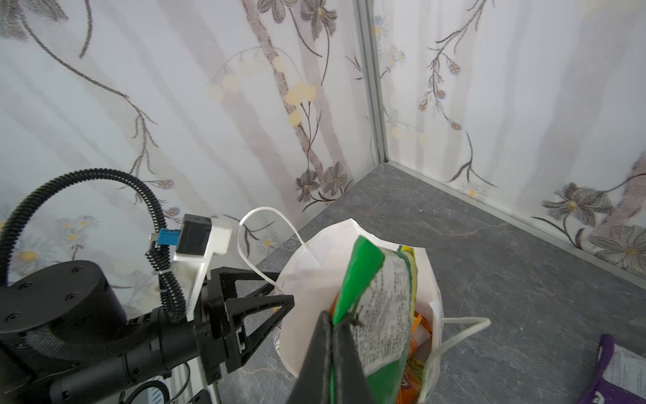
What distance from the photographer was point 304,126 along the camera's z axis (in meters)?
0.620

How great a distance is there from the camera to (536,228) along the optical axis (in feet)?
1.757

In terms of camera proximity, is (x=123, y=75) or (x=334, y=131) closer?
(x=123, y=75)

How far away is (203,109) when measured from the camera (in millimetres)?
463

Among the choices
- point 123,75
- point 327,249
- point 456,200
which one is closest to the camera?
point 327,249

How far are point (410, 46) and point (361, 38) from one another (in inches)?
5.21

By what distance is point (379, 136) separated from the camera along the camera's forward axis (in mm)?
778

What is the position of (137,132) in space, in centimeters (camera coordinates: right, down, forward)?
(-35.4, -10.5, 41.6)

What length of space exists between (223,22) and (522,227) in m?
0.750

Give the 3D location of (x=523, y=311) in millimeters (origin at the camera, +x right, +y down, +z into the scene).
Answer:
(354, 204, 422)

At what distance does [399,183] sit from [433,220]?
0.542ft

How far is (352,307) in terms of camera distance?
0.090 metres

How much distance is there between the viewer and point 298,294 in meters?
0.334

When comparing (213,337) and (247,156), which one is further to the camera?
(247,156)

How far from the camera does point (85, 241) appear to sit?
43.6 cm

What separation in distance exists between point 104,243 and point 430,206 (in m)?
0.751

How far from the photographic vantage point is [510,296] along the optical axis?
44.2 centimetres

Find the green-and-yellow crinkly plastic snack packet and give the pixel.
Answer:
(381, 297)
